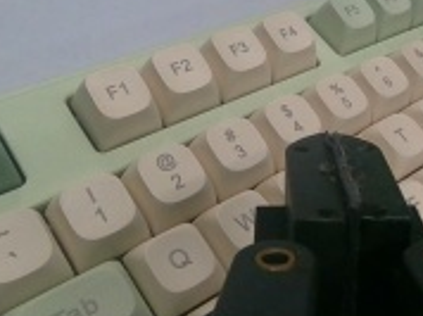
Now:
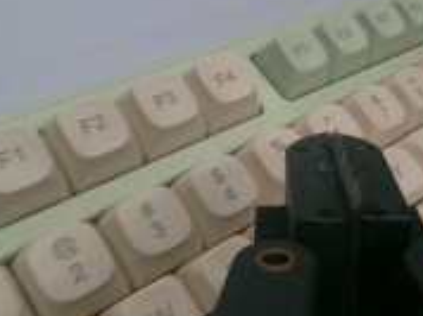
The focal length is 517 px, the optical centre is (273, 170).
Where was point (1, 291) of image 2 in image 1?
[118, 193]
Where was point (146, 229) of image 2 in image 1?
[230, 150]
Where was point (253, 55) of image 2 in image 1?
[308, 17]
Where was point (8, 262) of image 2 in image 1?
[119, 174]
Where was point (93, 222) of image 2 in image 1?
[186, 144]
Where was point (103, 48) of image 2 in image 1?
[168, 19]
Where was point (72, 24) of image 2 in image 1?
out of view
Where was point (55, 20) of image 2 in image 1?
out of view
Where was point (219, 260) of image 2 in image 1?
hidden
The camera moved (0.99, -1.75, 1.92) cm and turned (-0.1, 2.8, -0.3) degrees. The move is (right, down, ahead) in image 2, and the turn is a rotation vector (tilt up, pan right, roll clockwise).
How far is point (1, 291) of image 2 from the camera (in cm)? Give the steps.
Same point in image 1: (118, 193)
Lens distortion: small
With the camera's turn undone = (118, 193) rotated by (0.1, -2.8, 0.3) degrees = (90, 192)
Disparity in y = 192 - 291 = -99 px
Pixels from centre = 192 - 170 = 22 px
Depth = (focal length × move down - pixels from centre × move ahead) / disparity = (517 × (-1.75) - 22 × 1.92) / (-99) = (-904.75 - 42.24) / (-99) = -946.99 / (-99) = 9.6 cm
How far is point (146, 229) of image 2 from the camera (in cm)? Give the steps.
Same point in image 1: (230, 150)
Lens distortion: small
With the camera's turn undone = (230, 150) rotated by (0.1, -2.8, 0.3) degrees = (205, 149)
Disparity in y = 149 - 229 = -80 px
Pixels from centre = 149 - 170 = -21 px
Depth = (focal length × move down - pixels from centre × move ahead) / disparity = (517 × (-1.75) - (-21) × 1.92) / (-80) = (-904.75 - (-40.32)) / (-80) = -864.43 / (-80) = 10.8 cm
